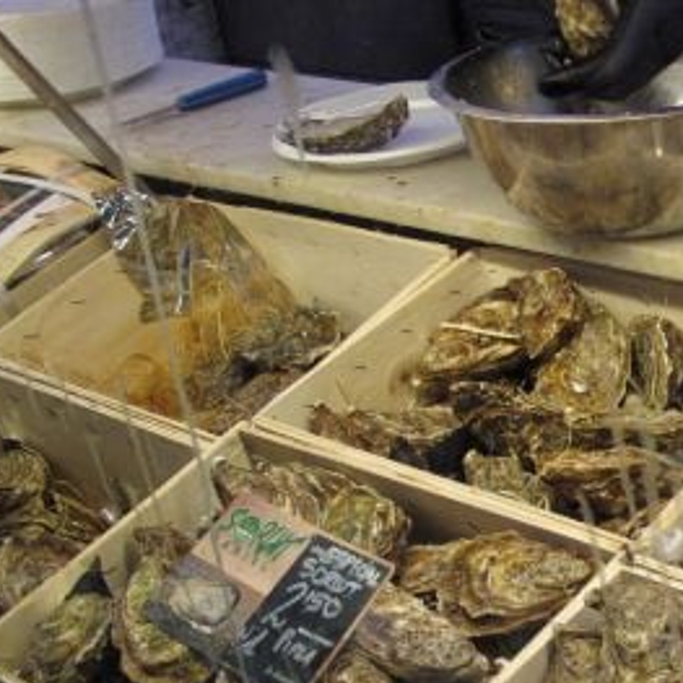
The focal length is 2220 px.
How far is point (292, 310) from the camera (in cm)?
182.6
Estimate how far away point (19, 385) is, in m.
1.694
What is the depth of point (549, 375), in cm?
160.1
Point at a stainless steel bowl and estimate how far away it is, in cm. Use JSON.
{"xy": [634, 136], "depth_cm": 150.5}
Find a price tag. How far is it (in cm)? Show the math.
Position in the image: (268, 596)
Opposite edges: (146, 606), (372, 596)
Apparent span = √((372 - 146)² + (606 - 596)²) = 226 px
Actual span ≈ 14.0 cm
Distance from the camera = focal length × actual span / apparent span = 2220 × 14.0 / 226 = 137.5 cm
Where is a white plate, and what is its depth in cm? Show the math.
Position in the image: (403, 149)
Opposite edges: (273, 138), (458, 123)
Apparent span = √((458 - 273)² + (138 - 123)²) = 186 px
Actual span ≈ 15.3 cm
Distance from the camera = focal length × actual span / apparent span = 2220 × 15.3 / 186 = 182.6 cm
